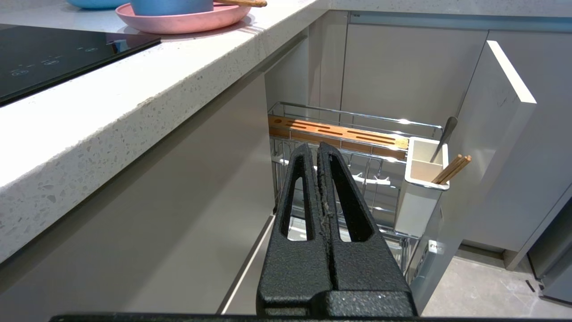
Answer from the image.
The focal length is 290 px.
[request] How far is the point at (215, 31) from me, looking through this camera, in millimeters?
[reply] approx. 402 mm
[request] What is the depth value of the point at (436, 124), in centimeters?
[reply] approx. 79 cm
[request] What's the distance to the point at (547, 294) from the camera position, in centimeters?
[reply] approx. 91 cm
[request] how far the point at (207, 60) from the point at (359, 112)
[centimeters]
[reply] approx. 62 cm
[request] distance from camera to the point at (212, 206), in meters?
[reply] approx. 0.42 m
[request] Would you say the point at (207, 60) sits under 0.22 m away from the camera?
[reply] nope
